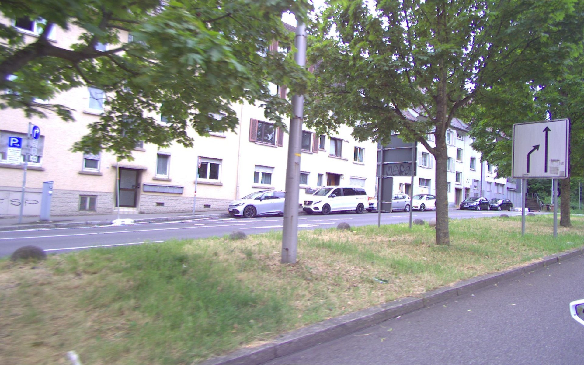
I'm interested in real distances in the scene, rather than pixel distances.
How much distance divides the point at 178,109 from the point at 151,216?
11.0 meters

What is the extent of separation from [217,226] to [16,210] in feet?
33.5

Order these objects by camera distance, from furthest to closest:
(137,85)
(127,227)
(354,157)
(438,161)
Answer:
(354,157) → (127,227) → (438,161) → (137,85)

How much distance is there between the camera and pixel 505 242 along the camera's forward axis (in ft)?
24.7

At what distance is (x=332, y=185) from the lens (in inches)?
799

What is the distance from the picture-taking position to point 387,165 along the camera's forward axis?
36.9 ft

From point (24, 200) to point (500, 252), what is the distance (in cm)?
1864

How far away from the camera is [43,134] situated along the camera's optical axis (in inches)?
567

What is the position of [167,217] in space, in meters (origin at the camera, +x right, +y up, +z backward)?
(-6.59, -1.61, -15.54)

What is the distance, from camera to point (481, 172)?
4009 cm

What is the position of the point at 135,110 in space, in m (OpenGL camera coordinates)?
(-2.90, 1.30, -5.47)

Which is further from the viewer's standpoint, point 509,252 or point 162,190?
point 162,190

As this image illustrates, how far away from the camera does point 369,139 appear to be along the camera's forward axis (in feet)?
26.8

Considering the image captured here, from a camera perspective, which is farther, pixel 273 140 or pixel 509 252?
pixel 273 140

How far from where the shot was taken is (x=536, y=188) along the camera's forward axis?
5096 centimetres

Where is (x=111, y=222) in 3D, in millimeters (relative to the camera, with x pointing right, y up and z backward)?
(-7960, -1600, -13058)

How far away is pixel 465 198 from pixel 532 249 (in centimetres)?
2767

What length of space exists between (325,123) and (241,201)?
8824mm

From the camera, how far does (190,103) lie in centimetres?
407

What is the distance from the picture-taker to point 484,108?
7.88m

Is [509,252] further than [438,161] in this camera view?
No

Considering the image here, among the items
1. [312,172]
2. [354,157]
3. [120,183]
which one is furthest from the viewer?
[354,157]

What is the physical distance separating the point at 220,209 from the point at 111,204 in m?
5.83
